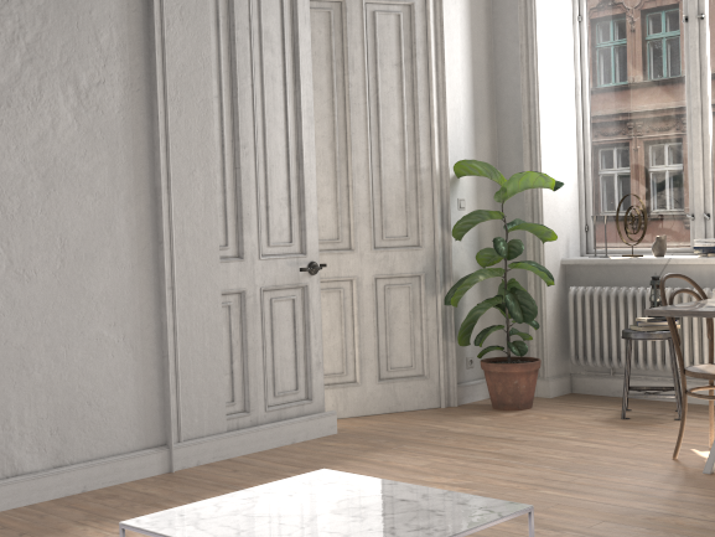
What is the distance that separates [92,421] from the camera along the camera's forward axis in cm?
531

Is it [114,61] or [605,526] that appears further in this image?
[114,61]

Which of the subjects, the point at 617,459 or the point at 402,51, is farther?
the point at 402,51

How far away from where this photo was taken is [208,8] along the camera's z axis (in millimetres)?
5845

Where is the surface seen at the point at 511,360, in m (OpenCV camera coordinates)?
(1.01, 0.60, 7.30)

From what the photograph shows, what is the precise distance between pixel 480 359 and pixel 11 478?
361cm

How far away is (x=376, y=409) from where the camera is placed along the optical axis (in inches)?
281

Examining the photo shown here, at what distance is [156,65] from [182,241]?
0.91m

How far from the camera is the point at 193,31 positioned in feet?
18.9

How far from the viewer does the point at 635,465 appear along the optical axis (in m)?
5.44

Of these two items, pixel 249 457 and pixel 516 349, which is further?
pixel 516 349

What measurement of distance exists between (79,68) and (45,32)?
0.78 feet

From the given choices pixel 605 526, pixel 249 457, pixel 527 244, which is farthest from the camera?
pixel 527 244

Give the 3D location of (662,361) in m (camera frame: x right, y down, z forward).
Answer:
(1.96, 0.60, 7.15)

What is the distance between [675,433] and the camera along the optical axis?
6206 millimetres

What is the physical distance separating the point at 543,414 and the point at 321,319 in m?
1.56

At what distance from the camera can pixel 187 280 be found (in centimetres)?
574

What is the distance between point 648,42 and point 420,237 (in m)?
2.06

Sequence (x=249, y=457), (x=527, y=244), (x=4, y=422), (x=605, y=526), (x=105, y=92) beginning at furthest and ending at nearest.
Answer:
(x=527, y=244) > (x=249, y=457) > (x=105, y=92) > (x=4, y=422) > (x=605, y=526)

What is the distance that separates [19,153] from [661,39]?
4455 mm

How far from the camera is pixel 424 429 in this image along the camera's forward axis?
6.56 meters

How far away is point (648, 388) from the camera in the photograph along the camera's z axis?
6957 millimetres

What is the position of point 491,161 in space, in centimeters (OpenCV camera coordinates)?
(94, -75, 772)
